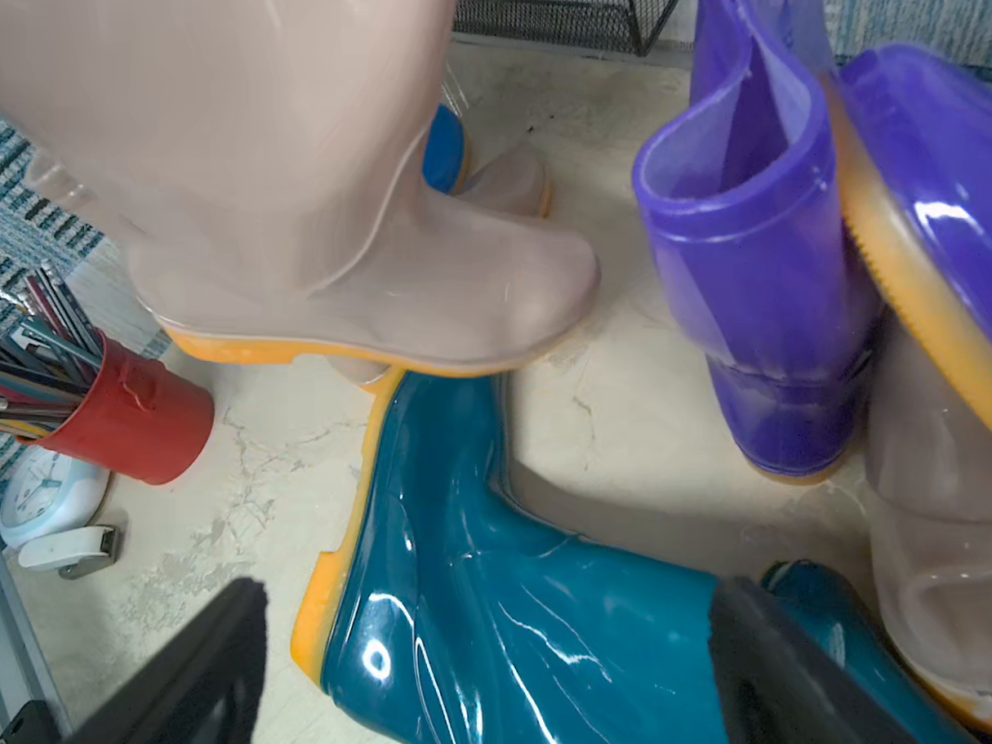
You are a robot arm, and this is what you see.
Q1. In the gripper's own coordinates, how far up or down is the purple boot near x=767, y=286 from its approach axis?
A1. Up by 0.9 inches.

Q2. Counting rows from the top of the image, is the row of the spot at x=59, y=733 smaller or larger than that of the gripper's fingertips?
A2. Larger.

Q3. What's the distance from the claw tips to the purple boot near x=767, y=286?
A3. ~4.3 inches.

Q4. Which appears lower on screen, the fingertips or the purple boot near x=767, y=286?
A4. The fingertips.

